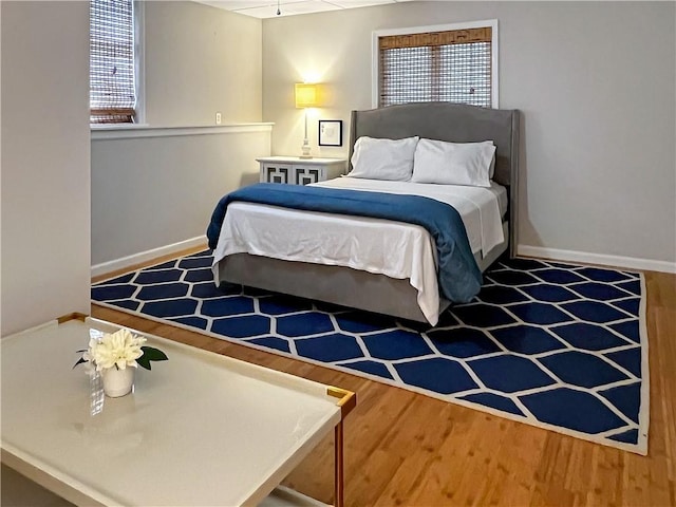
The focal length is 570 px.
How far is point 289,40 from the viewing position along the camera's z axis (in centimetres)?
585

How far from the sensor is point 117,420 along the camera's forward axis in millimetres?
1438

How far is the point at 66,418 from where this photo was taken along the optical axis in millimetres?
1442

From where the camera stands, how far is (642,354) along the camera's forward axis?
2.94m

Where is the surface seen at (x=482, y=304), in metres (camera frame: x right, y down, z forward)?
(0.93, 0.33, 3.68)

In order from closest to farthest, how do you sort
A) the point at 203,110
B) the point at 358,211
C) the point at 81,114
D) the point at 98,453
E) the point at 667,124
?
the point at 98,453
the point at 81,114
the point at 358,211
the point at 667,124
the point at 203,110

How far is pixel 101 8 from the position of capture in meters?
4.40

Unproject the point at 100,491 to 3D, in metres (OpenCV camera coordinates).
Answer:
(-0.49, 0.49, 1.17)

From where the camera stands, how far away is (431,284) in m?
3.07

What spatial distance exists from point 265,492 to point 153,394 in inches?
20.7

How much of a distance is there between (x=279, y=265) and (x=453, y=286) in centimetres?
114

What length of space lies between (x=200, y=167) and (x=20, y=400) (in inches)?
155

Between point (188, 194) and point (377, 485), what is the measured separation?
381 cm

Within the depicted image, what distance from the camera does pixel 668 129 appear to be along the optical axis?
4.28m

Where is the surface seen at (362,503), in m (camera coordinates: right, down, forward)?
(0.08, 0.80, 1.82)

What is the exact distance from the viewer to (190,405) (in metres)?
1.53

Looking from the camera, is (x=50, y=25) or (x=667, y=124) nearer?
(x=50, y=25)

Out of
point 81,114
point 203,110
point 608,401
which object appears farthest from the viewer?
point 203,110

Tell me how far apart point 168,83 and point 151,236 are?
134cm

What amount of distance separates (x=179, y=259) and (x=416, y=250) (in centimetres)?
251

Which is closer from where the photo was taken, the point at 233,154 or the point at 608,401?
the point at 608,401

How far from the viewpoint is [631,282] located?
4176 millimetres

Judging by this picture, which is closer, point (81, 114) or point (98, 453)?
point (98, 453)
